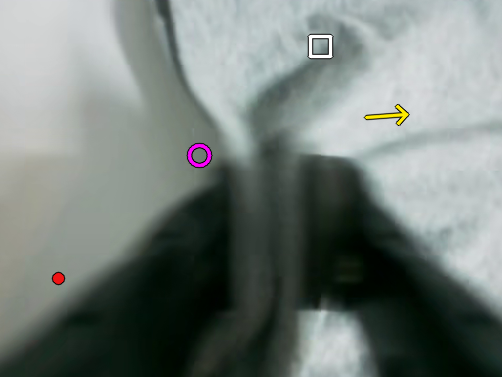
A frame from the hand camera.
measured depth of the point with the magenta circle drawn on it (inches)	4.3
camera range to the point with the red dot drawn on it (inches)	4.0
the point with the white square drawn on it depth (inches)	5.0
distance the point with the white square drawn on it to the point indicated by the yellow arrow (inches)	1.7
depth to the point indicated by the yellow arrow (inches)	5.3
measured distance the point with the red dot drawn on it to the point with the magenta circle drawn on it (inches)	2.0
